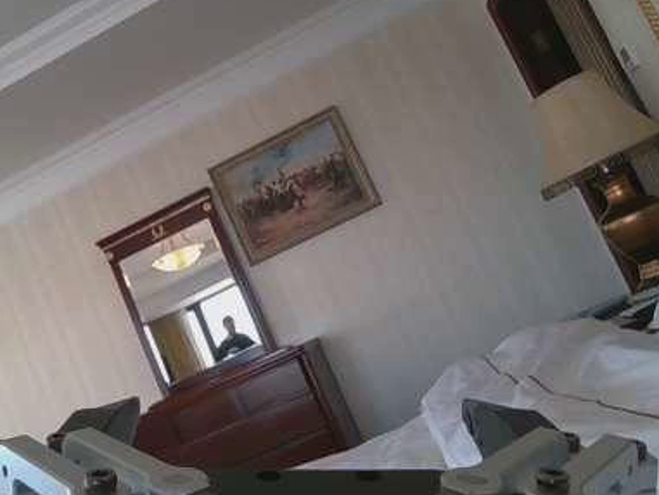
Q: Depth reading at the point at 542,7? Round it. Tell me briefly.
A: Approximately 3.4 m.
Q: Find the distance between the point at 386,388 and the camera. Round it. Answer in a sentence.
A: The depth is 3.6 m.
Q: Now find how far the point at 393,417 is from the point at 376,184. Round it. Answer in a sentence.
A: I get 1.2 m.
